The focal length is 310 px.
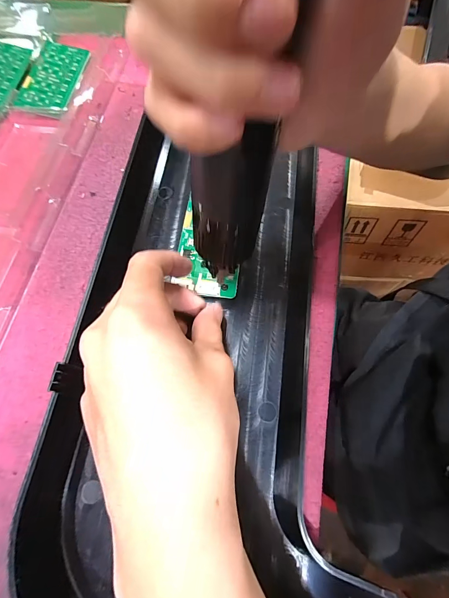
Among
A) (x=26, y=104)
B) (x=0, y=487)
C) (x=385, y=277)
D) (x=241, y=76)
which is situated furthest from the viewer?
(x=385, y=277)

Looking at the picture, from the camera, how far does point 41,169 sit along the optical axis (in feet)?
0.94

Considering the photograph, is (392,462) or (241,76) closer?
(241,76)

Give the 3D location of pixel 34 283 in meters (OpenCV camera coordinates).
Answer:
(-0.147, -0.012, 0.249)

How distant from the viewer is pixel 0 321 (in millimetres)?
238

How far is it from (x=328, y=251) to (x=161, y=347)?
161mm

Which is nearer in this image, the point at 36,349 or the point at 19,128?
the point at 36,349

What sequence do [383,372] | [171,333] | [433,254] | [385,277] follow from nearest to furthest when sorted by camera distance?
1. [171,333]
2. [383,372]
3. [433,254]
4. [385,277]

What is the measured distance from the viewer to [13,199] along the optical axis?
0.27 metres

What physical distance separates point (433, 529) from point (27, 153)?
0.55 metres

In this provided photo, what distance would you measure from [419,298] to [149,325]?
37.2 centimetres

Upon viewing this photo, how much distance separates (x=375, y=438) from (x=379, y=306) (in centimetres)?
16.8

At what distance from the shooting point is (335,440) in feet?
1.26

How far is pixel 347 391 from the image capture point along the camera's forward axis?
0.38 meters

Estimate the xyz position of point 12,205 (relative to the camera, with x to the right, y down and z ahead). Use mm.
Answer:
(-180, -80, 271)

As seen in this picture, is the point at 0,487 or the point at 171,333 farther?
the point at 0,487

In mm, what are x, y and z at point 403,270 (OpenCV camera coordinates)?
(425, -67, 729)

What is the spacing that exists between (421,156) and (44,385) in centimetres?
33.2

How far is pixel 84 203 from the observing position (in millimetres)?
274

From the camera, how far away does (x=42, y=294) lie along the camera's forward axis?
0.24 metres

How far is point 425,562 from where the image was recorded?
0.33m

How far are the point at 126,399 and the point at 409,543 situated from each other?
390 mm

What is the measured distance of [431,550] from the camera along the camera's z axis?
0.33 m
